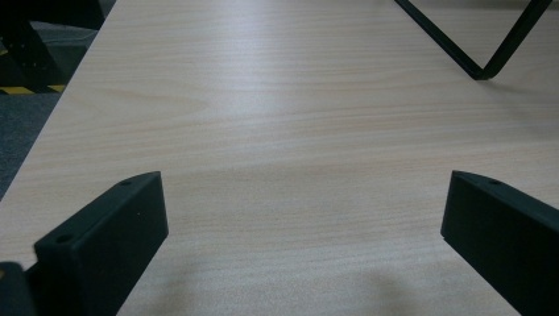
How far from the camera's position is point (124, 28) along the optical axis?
243mm

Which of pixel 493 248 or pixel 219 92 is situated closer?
pixel 493 248

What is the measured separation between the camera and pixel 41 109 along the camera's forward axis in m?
1.085

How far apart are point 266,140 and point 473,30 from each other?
0.851ft

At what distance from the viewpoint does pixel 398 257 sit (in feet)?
0.407

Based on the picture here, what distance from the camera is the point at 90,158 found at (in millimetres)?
149

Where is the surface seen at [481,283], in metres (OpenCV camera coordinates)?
(0.085, 0.052, 0.118)

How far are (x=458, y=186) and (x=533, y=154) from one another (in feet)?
0.458

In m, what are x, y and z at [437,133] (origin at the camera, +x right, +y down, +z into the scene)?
(0.099, -0.016, 0.179)

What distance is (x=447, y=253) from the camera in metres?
0.127

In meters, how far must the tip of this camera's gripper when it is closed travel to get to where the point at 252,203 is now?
0.036

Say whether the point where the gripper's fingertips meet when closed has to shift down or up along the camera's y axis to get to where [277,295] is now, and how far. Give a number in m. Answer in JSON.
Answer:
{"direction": "down", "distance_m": 0.046}

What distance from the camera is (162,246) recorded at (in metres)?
0.121

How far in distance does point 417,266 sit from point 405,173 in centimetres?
5.2

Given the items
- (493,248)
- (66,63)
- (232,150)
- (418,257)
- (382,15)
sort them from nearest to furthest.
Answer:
1. (493,248)
2. (418,257)
3. (232,150)
4. (382,15)
5. (66,63)

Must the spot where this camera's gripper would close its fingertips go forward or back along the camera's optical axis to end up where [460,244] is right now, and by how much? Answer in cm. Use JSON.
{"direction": "back", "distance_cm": 3.5}

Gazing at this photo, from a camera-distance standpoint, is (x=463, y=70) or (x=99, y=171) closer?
(x=99, y=171)

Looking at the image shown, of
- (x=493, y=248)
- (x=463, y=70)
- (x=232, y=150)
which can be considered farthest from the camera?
(x=463, y=70)

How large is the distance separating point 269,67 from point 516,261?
0.189m

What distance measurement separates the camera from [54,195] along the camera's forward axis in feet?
0.439

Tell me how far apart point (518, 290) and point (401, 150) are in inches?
4.38

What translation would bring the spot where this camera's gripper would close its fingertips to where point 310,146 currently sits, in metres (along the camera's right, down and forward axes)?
(0.008, -0.014, 0.051)

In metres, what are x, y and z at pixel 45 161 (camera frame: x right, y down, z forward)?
(-0.121, 0.001, 0.147)

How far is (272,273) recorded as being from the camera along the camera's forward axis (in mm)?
117

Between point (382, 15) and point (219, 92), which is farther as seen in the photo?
point (382, 15)

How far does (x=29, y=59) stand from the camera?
3.760ft

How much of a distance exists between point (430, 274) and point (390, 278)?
0.018 meters
